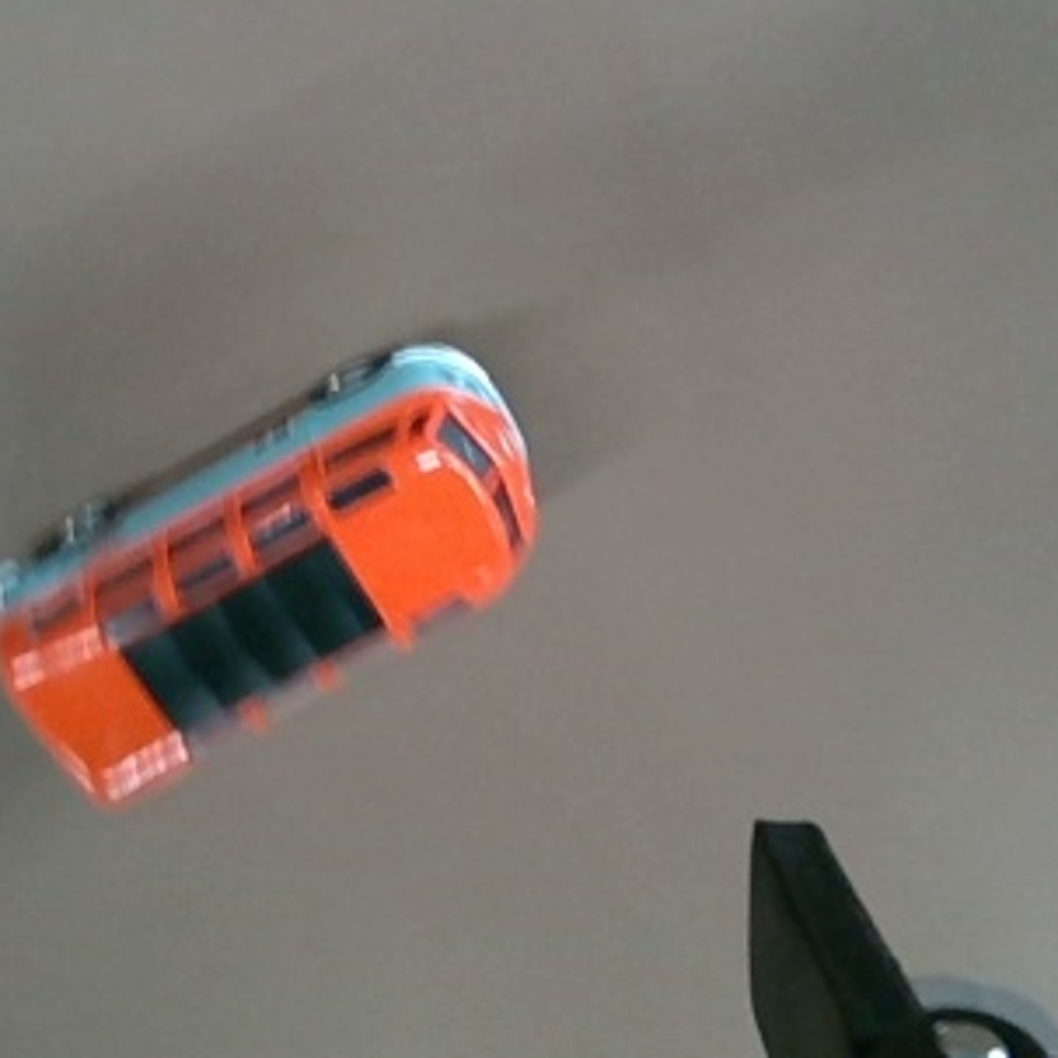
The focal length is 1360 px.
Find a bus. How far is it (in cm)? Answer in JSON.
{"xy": [197, 598], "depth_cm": 28.1}
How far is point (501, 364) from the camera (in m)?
0.328
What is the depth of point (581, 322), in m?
0.327
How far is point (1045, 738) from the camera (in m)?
0.381
